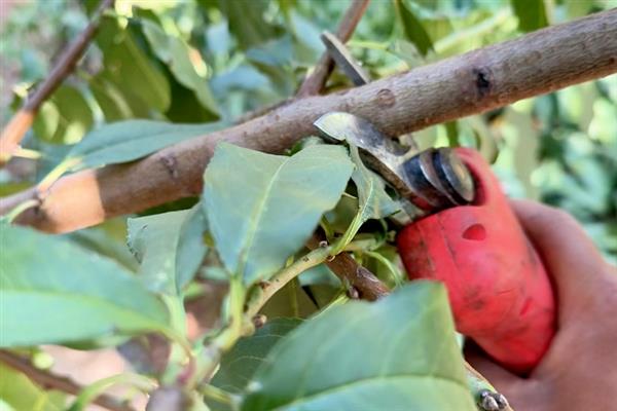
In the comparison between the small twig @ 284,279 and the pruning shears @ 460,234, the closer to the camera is the small twig.
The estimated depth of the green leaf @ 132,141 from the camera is 70.5cm.
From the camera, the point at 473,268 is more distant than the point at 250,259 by 16.3cm.
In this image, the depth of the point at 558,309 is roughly 68.7cm.
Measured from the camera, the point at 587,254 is 70.8cm away.
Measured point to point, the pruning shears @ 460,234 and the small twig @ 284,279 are 15.5cm apart.
